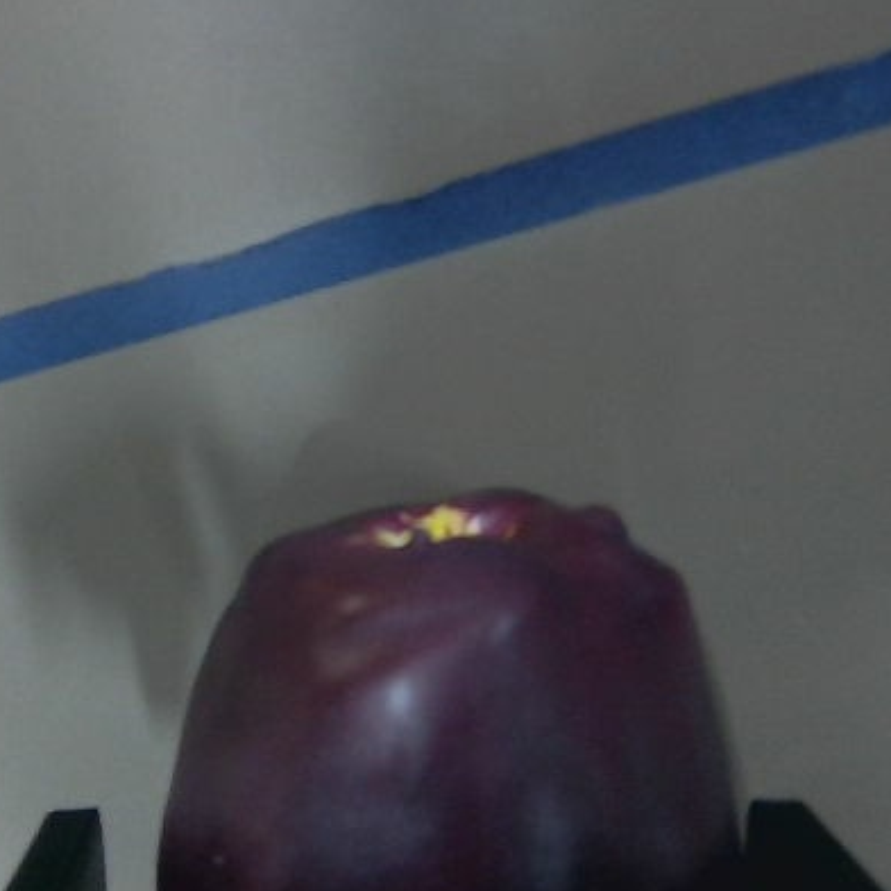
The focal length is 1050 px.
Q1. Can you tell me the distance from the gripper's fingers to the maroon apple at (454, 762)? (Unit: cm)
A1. 3.3 centimeters.

